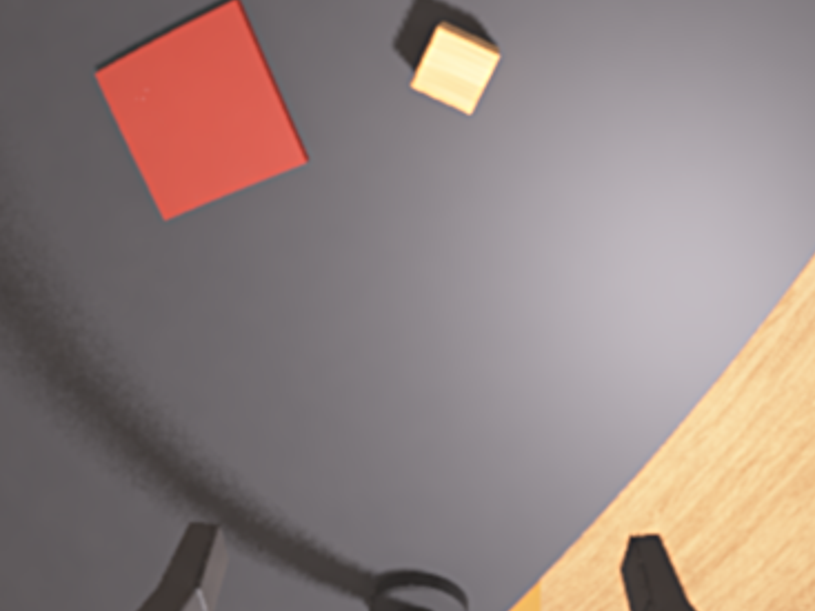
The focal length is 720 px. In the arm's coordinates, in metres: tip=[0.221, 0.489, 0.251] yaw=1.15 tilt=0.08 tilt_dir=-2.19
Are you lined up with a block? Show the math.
Block: pixel (456, 67)
Spot straight below the gripper: (476, 155)
Error right in the image ~ -0.012 m
Error up in the image ~ 0.058 m
Image right, in the arm's axes = (cos(yaw), sin(yaw)) = (cos(1.15), sin(1.15)) = (0.408, 0.913)
Image up, in the arm's axes = (-sin(yaw), cos(yaw)) = (-0.913, 0.408)
Move = error right * image right + error up * image up = -0.012 * (0.408, 0.913) + 0.058 * (-0.913, 0.408) = (-0.058, 0.013) m
Goal = tip + move = (0.221, 0.489) + (-0.058, 0.013) = (0.163, 0.502) m
Length of the move = sqrt((-0.058)**2 + 0.013**2) = 0.059 m
Lined up (within 0.02 m)? 0.059 >= 0.02, so no
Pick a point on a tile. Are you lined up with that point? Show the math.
Tile: pixel (203, 112)
Spot straight below the gripper: (476, 155)
Error right in the image ~ -0.169 m
Error up in the image ~ 0.025 m
Image right, in the arm's axes = (cos(yaw), sin(yaw)) = (cos(1.15), sin(1.15)) = (0.408, 0.913)
Image up, in the arm's axes = (-sin(yaw), cos(yaw)) = (-0.913, 0.408)
Move = error right * image right + error up * image up = -0.169 * (0.408, 0.913) + 0.025 * (-0.913, 0.408) = (-0.092, -0.144) m
Goal = tip + move = (0.221, 0.489) + (-0.092, -0.144) = (0.129, 0.345) m
Length of the move = sqrt((-0.092)**2 + (-0.144)**2) = 0.171 m
Lined up (within 0.02 m)? 0.171 >= 0.02, so no
